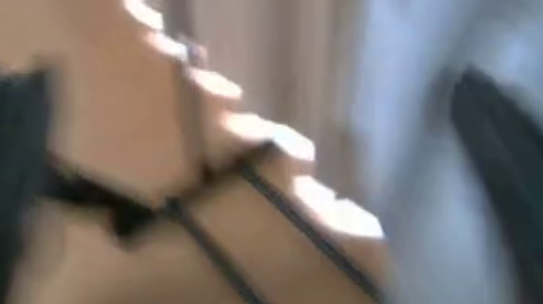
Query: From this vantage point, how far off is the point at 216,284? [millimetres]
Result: 1036 millimetres
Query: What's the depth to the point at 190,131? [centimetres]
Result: 125.2 centimetres
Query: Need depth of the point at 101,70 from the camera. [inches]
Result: 54.6 inches
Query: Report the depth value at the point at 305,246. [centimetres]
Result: 107.5 centimetres
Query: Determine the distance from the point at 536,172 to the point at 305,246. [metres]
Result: 0.971 metres
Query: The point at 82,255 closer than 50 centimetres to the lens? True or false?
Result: False
